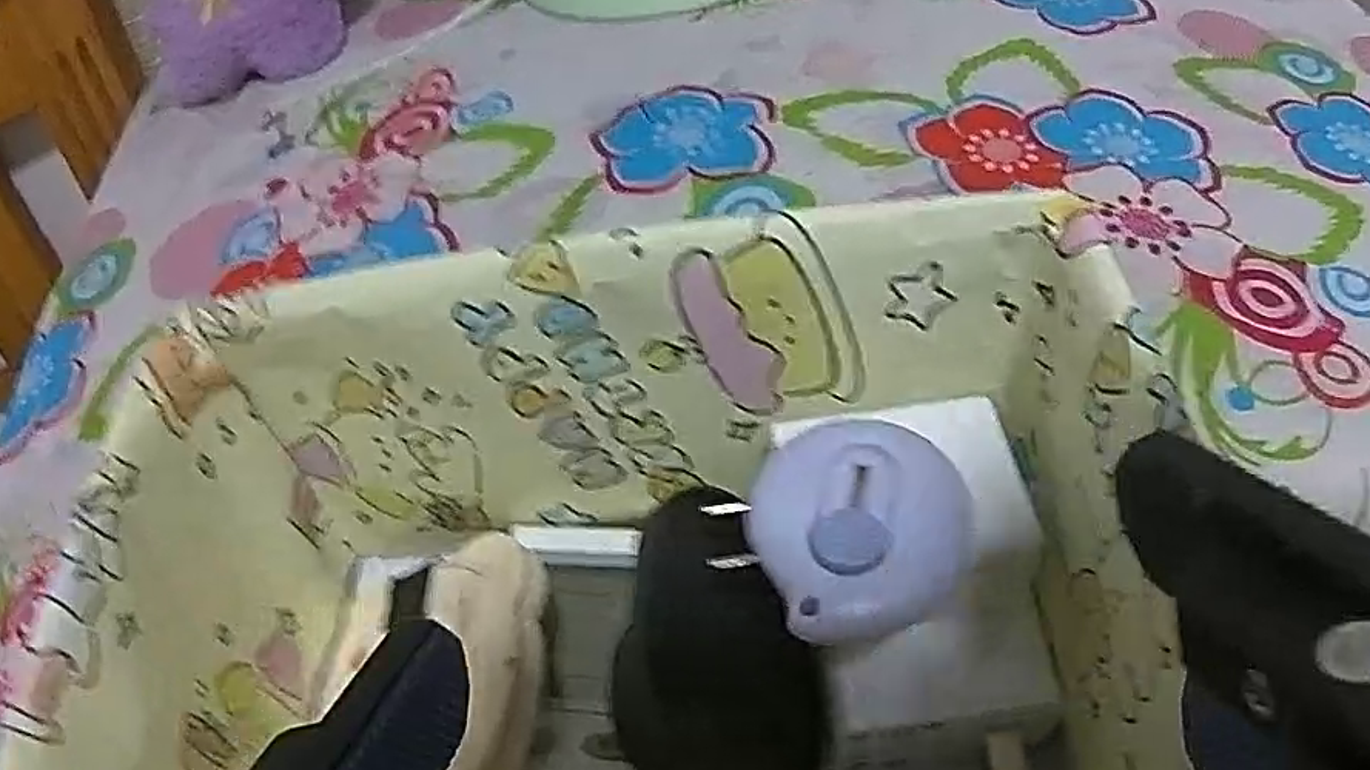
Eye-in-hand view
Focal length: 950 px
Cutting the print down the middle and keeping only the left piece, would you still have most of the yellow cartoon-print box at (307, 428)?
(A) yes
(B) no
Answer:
(A) yes
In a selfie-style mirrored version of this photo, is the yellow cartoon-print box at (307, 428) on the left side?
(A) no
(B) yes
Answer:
(A) no
